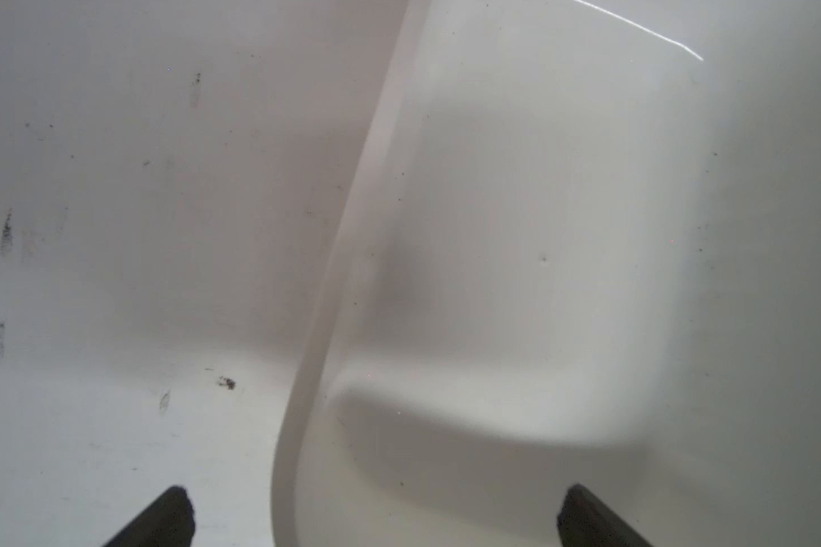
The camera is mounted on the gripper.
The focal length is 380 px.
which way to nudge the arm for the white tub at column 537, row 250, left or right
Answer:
Right.
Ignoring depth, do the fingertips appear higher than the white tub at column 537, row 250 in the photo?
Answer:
No.
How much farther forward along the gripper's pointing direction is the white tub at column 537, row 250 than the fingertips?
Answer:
~3.3 inches.
